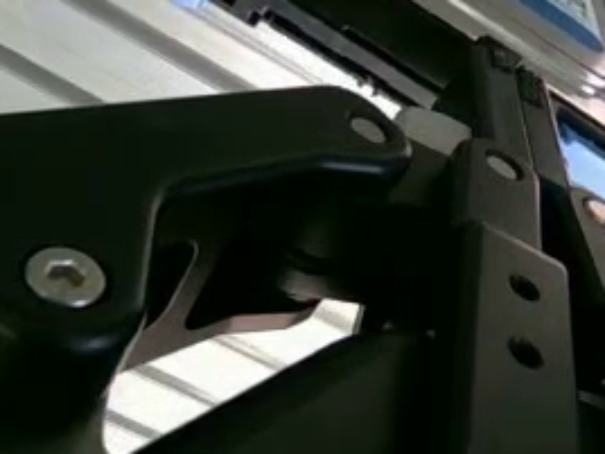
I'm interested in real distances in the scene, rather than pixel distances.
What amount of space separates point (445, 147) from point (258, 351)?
1.023 ft

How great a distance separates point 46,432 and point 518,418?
0.040 metres

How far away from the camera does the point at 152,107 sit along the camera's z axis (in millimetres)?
101

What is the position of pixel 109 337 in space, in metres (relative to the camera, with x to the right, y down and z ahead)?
(-0.015, 0.009, 0.076)

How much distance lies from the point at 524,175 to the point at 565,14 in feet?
0.300

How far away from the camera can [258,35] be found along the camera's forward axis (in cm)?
33.4

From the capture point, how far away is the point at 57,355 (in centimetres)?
7.4

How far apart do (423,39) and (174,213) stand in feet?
0.270

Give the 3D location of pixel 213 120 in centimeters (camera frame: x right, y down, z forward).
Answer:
(-1.0, -1.2, 10.3)

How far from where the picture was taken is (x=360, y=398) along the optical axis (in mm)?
82

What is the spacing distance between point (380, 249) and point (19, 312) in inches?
1.96

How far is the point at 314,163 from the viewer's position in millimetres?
104

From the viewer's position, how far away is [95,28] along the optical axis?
343mm

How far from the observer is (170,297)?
0.101 meters

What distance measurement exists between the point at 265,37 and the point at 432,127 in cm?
21.2

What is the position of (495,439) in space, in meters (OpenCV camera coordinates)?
(0.016, 0.017, 0.072)

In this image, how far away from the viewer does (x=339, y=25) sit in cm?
16.2

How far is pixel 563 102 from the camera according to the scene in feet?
0.538
